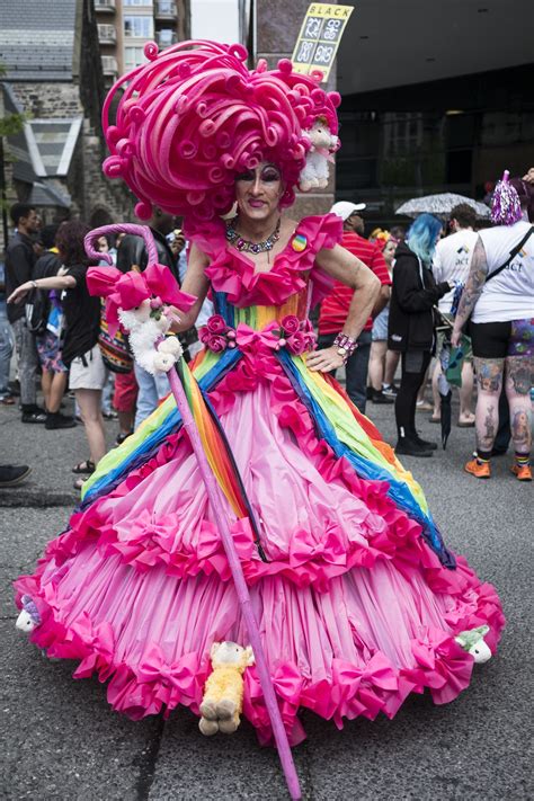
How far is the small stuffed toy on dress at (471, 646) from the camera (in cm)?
273.8
